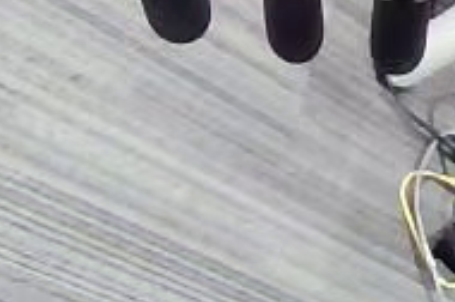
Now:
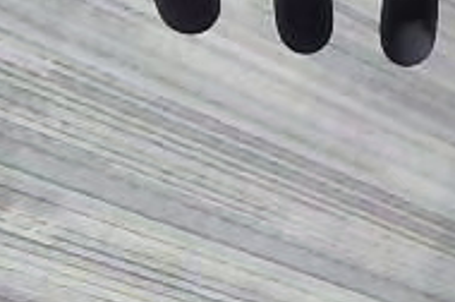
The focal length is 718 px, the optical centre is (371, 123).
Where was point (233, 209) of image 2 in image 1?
[99, 297]
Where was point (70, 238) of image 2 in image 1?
out of view
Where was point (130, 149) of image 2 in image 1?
out of view
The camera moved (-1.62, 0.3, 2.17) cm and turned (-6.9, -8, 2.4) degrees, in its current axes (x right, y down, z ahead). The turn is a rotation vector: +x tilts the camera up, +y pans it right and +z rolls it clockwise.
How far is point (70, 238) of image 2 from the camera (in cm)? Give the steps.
Match in image 1: out of view, so can't triangulate
Depth by eye ~ 55.2 cm
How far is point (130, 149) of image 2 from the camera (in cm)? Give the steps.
Match in image 1: out of view, so can't triangulate
Depth by eye ~ 59.2 cm
